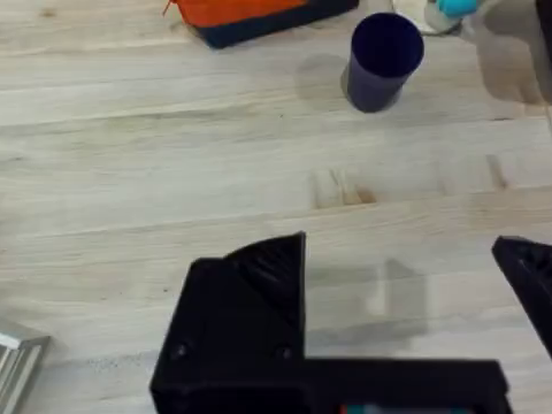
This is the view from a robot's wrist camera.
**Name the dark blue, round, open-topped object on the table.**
It is a dark blue cup.

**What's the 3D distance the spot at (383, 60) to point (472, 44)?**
Looks like 13.9 cm.

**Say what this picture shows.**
A pale wooden tabletop with a dark blue cup and a few other items near its edges, seen past black gripper parts.

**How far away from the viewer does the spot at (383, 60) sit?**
About 49.4 cm.

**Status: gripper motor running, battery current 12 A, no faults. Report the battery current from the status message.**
12 A

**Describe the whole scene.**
A light wooden surface fills most of the view and is largely empty in the middle. Near the top are an orange and dark blue item, a dark blue cup and something with a bright blue part, while a silvery ridged object sits at the lower left. Black gripper parts appear at the bottom and right.

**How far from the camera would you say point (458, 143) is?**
50.6 cm.

